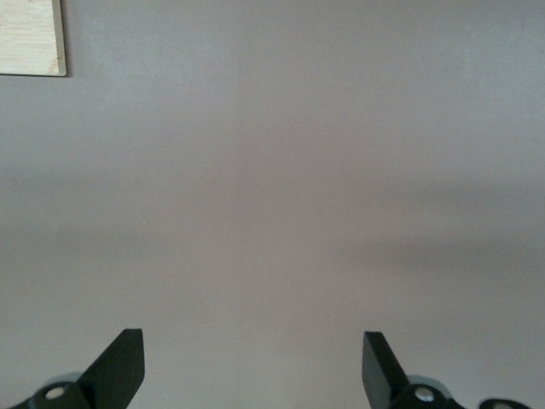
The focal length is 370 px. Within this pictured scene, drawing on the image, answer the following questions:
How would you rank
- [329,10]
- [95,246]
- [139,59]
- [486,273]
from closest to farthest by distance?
[329,10], [139,59], [486,273], [95,246]

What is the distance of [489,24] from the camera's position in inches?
17.83

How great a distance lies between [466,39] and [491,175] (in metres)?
0.18

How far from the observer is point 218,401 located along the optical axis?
62.7cm

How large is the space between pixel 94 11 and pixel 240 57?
201 mm

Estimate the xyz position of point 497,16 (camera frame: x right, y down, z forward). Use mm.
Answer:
(278, -233, 450)

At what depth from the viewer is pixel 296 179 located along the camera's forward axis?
52.3cm

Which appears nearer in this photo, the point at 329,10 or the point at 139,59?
the point at 329,10

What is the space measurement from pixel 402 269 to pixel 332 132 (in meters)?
0.23

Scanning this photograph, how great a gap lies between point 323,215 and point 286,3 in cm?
28.3

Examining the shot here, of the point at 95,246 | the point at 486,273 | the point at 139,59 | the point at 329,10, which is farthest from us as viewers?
the point at 95,246

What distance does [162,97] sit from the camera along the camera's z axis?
510 mm

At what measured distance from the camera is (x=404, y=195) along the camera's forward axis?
1.690 ft

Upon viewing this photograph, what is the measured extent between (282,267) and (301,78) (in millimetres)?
269

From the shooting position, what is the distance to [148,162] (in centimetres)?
53.4

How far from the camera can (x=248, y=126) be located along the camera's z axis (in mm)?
510

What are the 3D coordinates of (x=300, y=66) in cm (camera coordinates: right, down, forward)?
(3.7, -18.1, 48.4)

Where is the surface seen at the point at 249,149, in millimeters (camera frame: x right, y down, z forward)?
(-32, -75, 518)

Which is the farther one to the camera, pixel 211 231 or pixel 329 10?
pixel 211 231

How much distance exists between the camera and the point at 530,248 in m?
0.52

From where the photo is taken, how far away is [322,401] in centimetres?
61.0

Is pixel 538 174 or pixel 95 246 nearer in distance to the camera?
pixel 538 174

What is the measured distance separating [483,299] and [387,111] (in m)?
0.32
